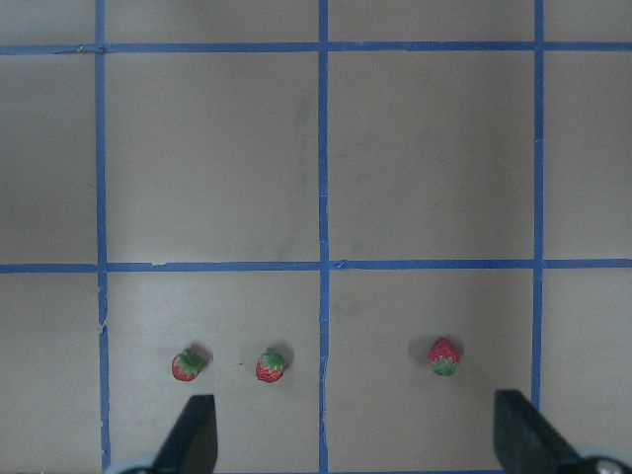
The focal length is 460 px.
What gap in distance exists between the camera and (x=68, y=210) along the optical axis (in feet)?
1.637

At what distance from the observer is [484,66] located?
0.497m

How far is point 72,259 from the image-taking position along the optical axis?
50.1cm

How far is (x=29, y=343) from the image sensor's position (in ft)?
1.654

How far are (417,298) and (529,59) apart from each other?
0.944ft

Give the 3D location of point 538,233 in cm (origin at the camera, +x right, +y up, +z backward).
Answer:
(24.4, 0.6, -50.5)

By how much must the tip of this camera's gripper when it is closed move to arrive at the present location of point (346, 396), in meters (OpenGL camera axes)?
(0.020, -0.119, -0.351)

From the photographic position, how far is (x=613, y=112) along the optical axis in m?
0.499

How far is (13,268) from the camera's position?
1.642 feet

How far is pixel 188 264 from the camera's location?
0.504m

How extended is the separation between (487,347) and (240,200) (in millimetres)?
318

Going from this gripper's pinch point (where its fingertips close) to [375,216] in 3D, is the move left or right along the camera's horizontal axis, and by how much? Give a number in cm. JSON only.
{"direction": "right", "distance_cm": 5.2}

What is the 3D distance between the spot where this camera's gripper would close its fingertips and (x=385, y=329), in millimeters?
357

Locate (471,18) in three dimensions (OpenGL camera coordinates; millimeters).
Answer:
(167, 238, -494)

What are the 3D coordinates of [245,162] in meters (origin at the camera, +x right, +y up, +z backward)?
(-0.078, 0.083, -0.499)

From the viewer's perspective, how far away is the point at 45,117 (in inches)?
19.46

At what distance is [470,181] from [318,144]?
17.1 centimetres

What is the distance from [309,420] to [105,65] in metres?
0.448

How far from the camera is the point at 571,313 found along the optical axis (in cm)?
50.9

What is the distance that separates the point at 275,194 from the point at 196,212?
8.9 centimetres

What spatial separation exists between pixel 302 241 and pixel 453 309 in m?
0.184

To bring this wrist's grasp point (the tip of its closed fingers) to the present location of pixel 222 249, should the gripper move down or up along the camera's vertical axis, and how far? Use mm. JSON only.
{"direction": "up", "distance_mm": 46}
